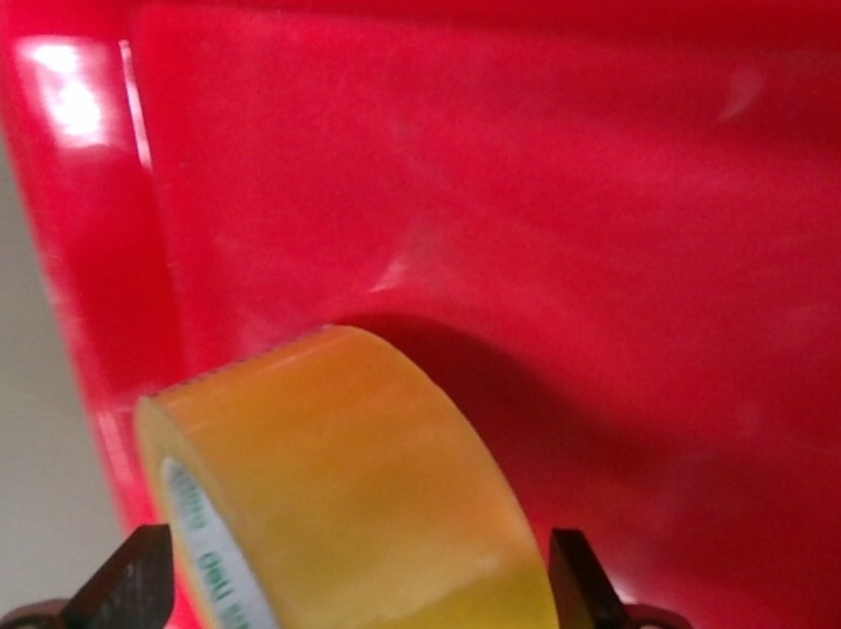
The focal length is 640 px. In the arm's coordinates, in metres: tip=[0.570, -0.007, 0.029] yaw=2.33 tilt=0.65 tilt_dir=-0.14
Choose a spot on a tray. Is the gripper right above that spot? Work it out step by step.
Tray: at (622, 160)
Spot straight below the gripper: (425, 471)
Error right in the picture ≈ 0.043 m
Error up in the picture ≈ 0.099 m
Picture right, in the arm's axes = (cos(yaw), sin(yaw)) = (cos(2.33), sin(2.33)) = (-0.688, 0.725)
Picture up, in the arm's axes = (-sin(yaw), cos(yaw)) = (-0.725, -0.688)
Move = error right × picture right + error up × picture up = 0.043 × (-0.688, 0.725) + 0.099 × (-0.725, -0.688) = (-0.101, -0.037) m
Goal = tip + move = (0.570, -0.007) + (-0.101, -0.037) = (0.469, -0.044) m
Distance to move = √((-0.101)² + (-0.037)²) = 0.108 m
Lined up (within 0.02 m)? 0.108 ≥ 0.02, so no
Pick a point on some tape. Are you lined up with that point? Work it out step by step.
Tape: at (359, 491)
Spot straight below the gripper: (425, 471)
Error right in the picture ≈ 0.014 m (as if seen from straight overhead; perspective puts the point's pixel left of the landing spot)
Error up in the picture ≈ 0.044 m (as if seen from straight overhead; perspective puts the point's pixel below the landing spot)
Picture right, in the arm's axes = (cos(yaw), sin(yaw)) = (cos(2.33), sin(2.33)) = (-0.688, 0.725)
Picture up, in the arm's axes = (-sin(yaw), cos(yaw)) = (-0.725, -0.688)
Move = error right × picture right + error up × picture up = 0.014 × (-0.688, 0.725) + 0.044 × (-0.725, -0.688) = (-0.042, -0.020) m
Goal = tip + move = (0.570, -0.007) + (-0.042, -0.020) = (0.528, -0.027) m
Distance to move = √((-0.042)² + (-0.020)²) = 0.047 m
Lined up (within 0.02 m)? 0.047 ≥ 0.02, so no
